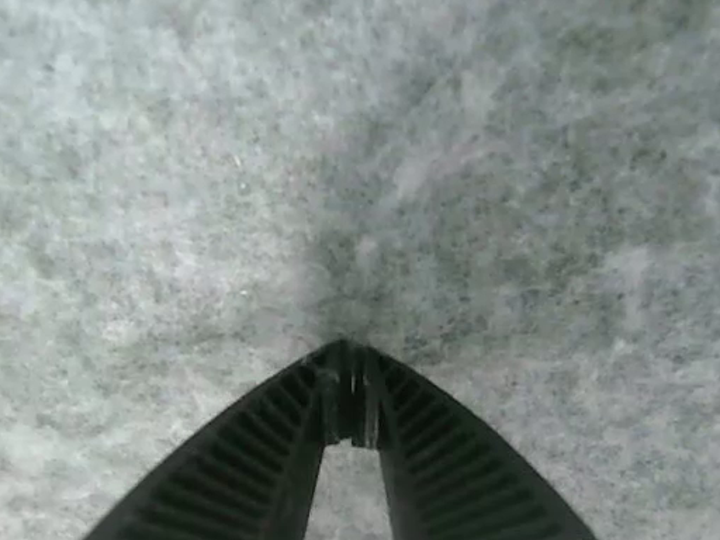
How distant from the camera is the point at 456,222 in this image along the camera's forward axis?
0.362 ft

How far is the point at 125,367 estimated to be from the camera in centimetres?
12.6

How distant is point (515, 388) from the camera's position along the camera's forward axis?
0.396ft

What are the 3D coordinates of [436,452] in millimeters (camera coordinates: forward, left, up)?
(96, -12, -27)

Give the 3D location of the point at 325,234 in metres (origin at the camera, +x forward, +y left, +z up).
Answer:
(0.113, 0.006, 0.006)

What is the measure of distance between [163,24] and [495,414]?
0.091 meters

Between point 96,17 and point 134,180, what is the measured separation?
0.027 metres

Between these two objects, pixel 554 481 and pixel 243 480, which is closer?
pixel 243 480

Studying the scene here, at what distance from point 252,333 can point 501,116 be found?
0.060m

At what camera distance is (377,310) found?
0.117 m

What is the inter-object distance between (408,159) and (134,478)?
8.6 cm

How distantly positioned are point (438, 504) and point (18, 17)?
99 millimetres

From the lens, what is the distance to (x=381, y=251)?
11.3cm

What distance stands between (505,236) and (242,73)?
0.171 feet

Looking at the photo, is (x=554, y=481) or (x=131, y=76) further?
(x=554, y=481)

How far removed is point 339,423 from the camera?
0.111 m

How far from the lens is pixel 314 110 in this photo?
10.6cm

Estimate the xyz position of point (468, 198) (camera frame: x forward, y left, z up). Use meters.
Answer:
(0.109, -0.019, 0.012)

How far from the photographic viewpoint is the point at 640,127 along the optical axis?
0.102 meters

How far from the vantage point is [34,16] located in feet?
0.337
